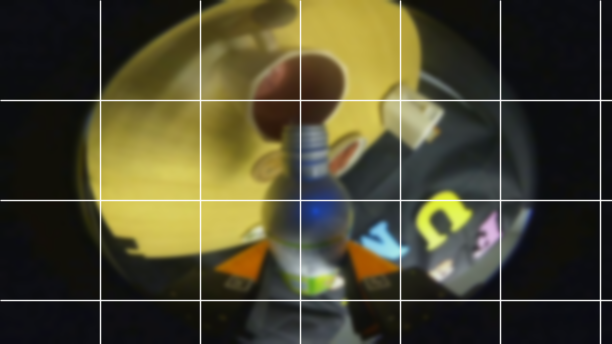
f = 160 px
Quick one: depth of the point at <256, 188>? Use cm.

38.0 cm.

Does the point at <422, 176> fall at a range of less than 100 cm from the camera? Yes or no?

Yes.

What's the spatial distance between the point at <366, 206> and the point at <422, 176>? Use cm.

33.5 cm.

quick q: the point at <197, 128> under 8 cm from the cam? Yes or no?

No.

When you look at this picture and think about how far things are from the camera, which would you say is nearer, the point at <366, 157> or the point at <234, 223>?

The point at <234, 223>.

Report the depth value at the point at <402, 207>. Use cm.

65.5 cm.

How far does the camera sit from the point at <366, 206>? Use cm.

72.6 cm.

